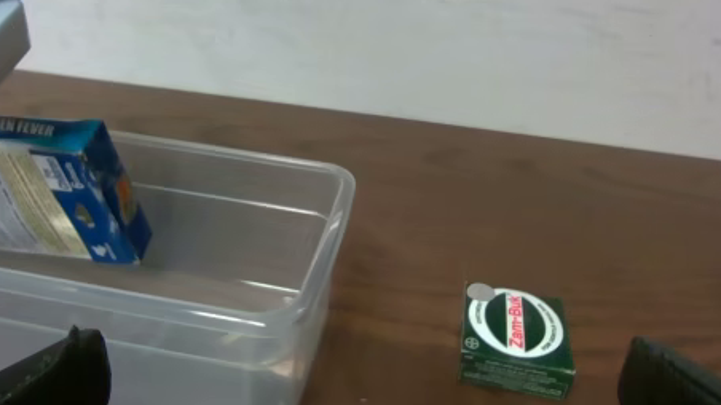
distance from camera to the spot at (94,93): 610mm
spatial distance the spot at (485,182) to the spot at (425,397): 260mm
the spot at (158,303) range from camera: 206mm
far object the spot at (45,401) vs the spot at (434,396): The spot at (434,396)
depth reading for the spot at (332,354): 313mm
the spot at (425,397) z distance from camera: 293mm
